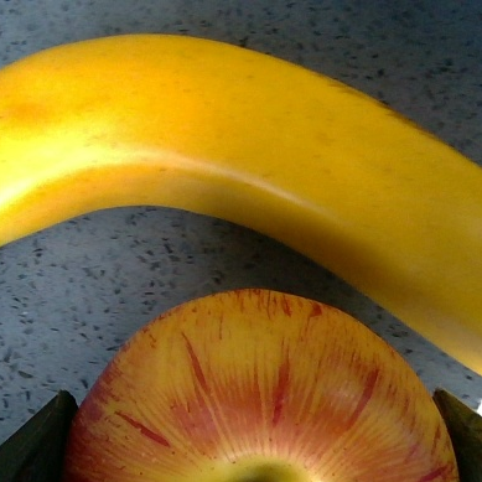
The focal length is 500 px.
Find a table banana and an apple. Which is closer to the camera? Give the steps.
Table banana: pixel (224, 130), depth ~ 11.1 cm
Apple: pixel (258, 449), depth ~ 7.2 cm
Comparison: 7.2 < 11.1
Closer: apple
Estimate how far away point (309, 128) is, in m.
0.111
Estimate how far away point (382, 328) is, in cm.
14.2
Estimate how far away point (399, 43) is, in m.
0.151
